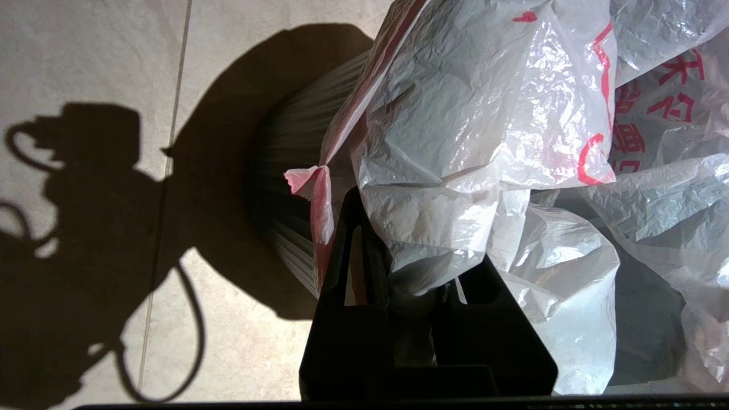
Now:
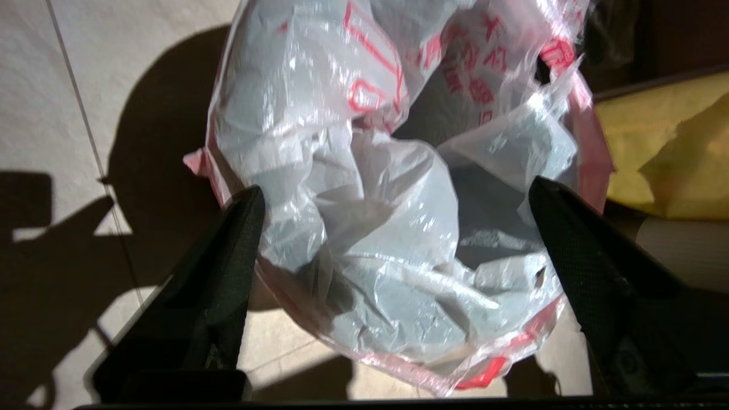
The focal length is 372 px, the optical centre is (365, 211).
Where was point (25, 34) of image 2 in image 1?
out of view
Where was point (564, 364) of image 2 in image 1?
out of view
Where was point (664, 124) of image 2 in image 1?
out of view
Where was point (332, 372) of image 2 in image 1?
out of view
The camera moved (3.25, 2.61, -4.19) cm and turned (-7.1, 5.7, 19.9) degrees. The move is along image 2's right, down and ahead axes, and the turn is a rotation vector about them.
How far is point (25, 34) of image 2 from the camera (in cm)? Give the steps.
Match in image 1: out of view, so can't triangulate
Depth by eye ≈ 32.0 cm
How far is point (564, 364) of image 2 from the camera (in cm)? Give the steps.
Match in image 1: out of view, so can't triangulate
Depth by eye ≈ 84.4 cm
